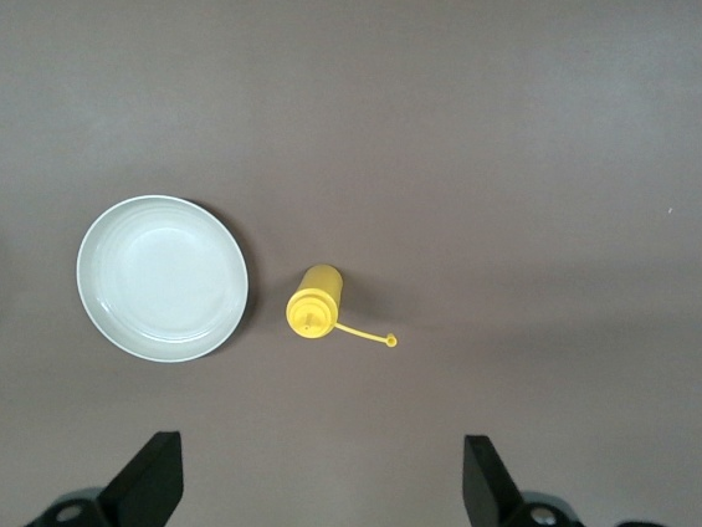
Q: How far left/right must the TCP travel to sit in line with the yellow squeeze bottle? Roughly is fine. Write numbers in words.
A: left twenty-eight millimetres
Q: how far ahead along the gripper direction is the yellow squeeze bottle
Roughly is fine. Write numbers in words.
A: two hundred sixty-five millimetres
